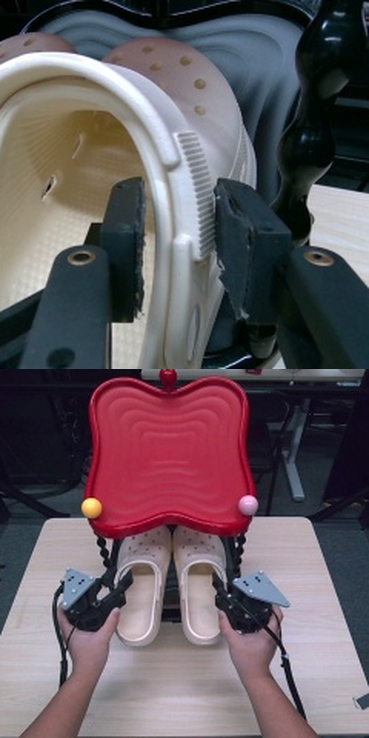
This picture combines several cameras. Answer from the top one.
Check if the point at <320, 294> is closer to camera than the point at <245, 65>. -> yes
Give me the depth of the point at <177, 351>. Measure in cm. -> The depth is 9 centimetres.
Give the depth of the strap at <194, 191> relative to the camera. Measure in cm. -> It's roughly 9 centimetres from the lens.
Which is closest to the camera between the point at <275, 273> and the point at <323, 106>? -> Pretty sure it's the point at <275, 273>.
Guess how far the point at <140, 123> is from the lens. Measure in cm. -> Its depth is about 10 centimetres.
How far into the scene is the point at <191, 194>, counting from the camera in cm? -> Maybe 9 centimetres.
